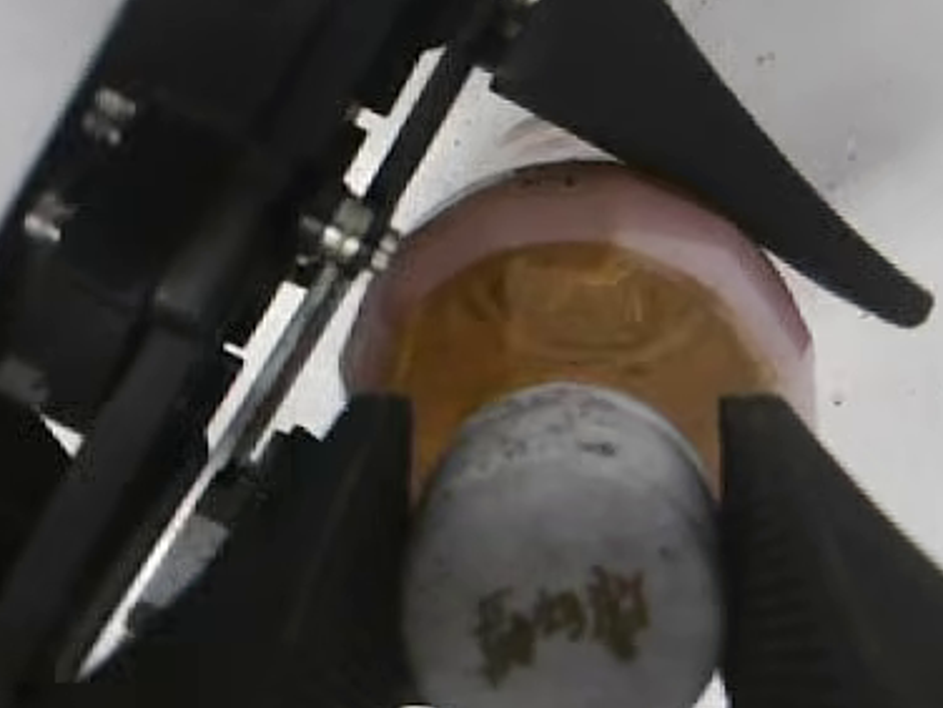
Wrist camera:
<question>fingertips—the cap at x=558, y=611 distance, in millimetres? Use a full sentence.</question>
<answer>Measured at the fingertips, my distance to the cap at x=558, y=611 is 21 mm.</answer>
